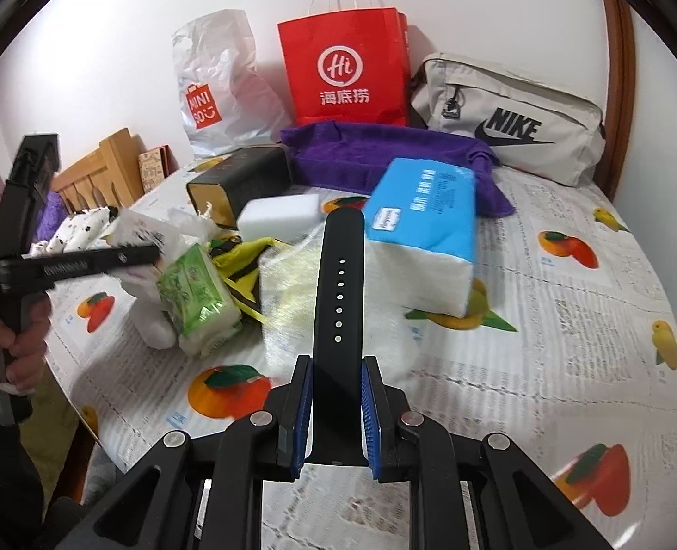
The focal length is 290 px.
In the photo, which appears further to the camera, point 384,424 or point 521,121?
point 521,121

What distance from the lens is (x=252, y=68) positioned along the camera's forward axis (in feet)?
1.497

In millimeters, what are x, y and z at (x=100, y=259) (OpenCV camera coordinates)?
(-163, -14, 144)

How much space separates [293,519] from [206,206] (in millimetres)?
329

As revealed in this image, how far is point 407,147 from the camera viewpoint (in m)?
0.453

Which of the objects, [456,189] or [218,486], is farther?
[456,189]

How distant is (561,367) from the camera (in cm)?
14.9

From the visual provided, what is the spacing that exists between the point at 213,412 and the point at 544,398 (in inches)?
8.56

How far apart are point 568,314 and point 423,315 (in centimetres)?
13.2

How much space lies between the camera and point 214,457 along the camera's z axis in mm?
60

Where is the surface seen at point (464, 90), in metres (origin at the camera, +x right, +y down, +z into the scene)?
(0.209, -0.310, 0.368)

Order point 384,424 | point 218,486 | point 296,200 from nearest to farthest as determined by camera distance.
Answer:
point 218,486 < point 384,424 < point 296,200

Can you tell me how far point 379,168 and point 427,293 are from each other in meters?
0.186

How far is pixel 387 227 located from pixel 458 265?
0.053m

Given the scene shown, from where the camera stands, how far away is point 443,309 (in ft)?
0.639

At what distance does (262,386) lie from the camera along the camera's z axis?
0.560ft

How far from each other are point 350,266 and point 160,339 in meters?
0.171

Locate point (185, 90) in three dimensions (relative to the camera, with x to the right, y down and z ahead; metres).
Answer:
(-0.319, -0.395, 0.442)

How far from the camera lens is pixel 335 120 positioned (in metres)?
0.511

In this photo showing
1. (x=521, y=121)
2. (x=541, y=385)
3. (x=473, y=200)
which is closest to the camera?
(x=541, y=385)

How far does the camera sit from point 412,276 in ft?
0.612

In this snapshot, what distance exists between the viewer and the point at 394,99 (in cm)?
44.8

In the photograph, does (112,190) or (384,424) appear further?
(112,190)
